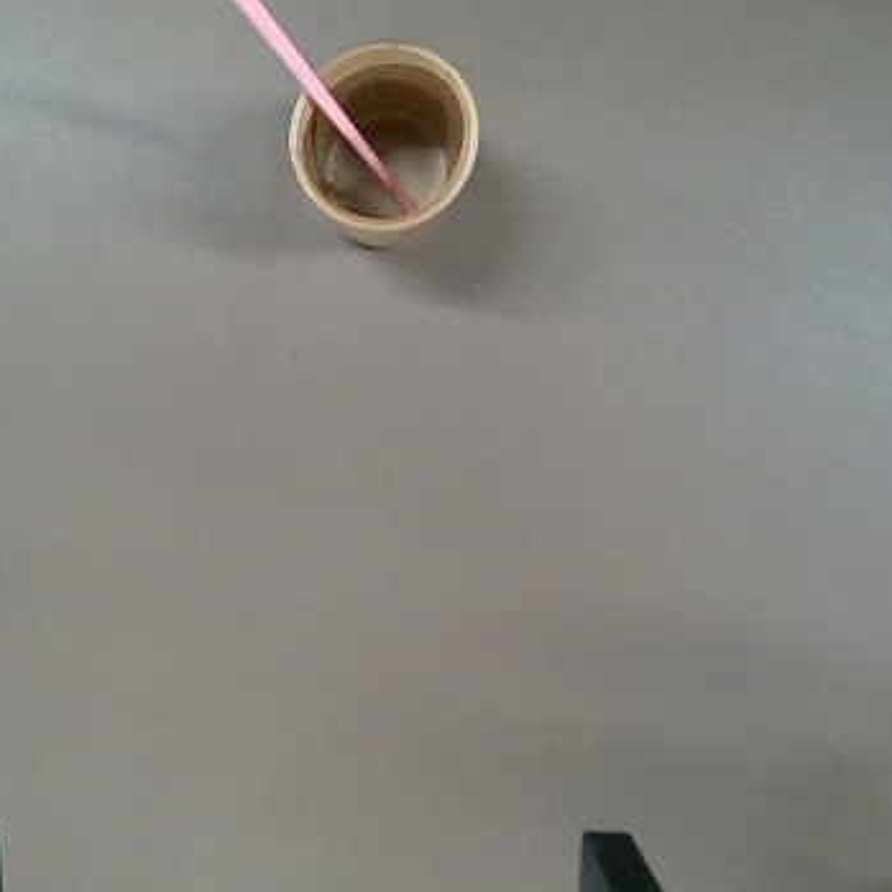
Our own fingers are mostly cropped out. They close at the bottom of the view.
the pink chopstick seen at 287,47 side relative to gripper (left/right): Left
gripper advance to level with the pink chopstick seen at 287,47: 9.9in
